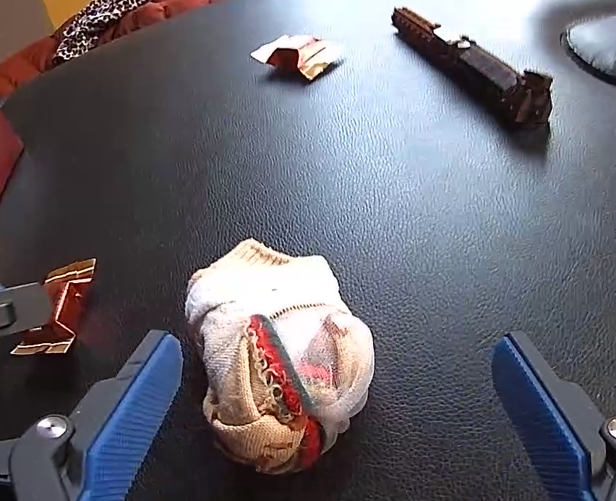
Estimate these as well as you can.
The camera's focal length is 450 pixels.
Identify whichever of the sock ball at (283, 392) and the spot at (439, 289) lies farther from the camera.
the spot at (439, 289)

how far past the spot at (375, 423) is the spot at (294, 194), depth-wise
81 millimetres

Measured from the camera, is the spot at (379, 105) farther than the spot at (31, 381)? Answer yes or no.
yes

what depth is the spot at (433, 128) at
237 millimetres

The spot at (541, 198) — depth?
191 millimetres

